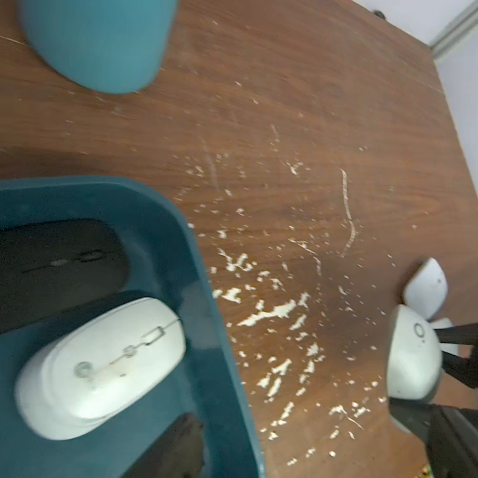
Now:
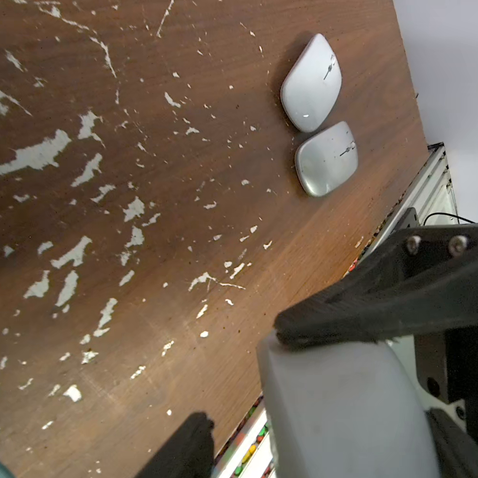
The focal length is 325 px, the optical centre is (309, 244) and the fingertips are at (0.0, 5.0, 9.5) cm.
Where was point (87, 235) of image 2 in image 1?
[290, 358]
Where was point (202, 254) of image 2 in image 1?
[341, 391]
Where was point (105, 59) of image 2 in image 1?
[317, 267]
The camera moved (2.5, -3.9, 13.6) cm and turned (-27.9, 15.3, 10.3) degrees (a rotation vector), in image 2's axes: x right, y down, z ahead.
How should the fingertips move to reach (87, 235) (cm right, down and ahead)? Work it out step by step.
Same point in image 1: (290, 358)
Lens distortion: small
With the camera's turn undone = (290, 358) rotated by (27.9, -15.3, -10.3) degrees = (208, 206)
Parallax in x = 208 - 87 = 121 px
Pixels from centre = 208 - 309 = -101 px
Depth = (focal length × move right - pixels from centre × move ahead) / parallax = (325 × 2.5 - (-101) × 13.6) / 121 = (812.5 - (-1373.6)) / 121 = 2186.1 / 121 = 18.1 cm
Right of the camera = (x - centre x) × depth / focal length = (87 - 309) × 18.1 / 325 = -12.4 cm
Down from the camera = (y - centre y) × depth / focal length = (235 - 244) × 18.1 / 325 = -0.5 cm
Offset = (right, down, depth) - fingertips = (-12.4, -0.5, 18.1) - (0.0, 5.0, 9.5) = (-12.4, -5.5, 8.6) cm
Between the fingers? no
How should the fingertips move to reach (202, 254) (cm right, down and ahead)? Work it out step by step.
Same point in image 1: (341, 391)
Lens distortion: small
With the camera's turn undone = (341, 391) rotated by (27.9, -15.3, -10.3) degrees = (263, 224)
Parallax in x = 263 - 202 = 61 px
Pixels from centre = 263 - 309 = -46 px
Depth = (focal length × move right - pixels from centre × move ahead) / parallax = (325 × 2.5 - (-46) × 13.6) / 61 = (812.5 - (-625.6)) / 61 = 1438.1 / 61 = 23.6 cm
Right of the camera = (x - centre x) × depth / focal length = (202 - 309) × 23.6 / 325 = -7.8 cm
Down from the camera = (y - centre y) × depth / focal length = (254 - 244) × 23.6 / 325 = 0.7 cm
Offset = (right, down, depth) - fingertips = (-7.8, 0.7, 23.6) - (0.0, 5.0, 9.5) = (-7.8, -4.3, 14.1) cm
Between the fingers? no
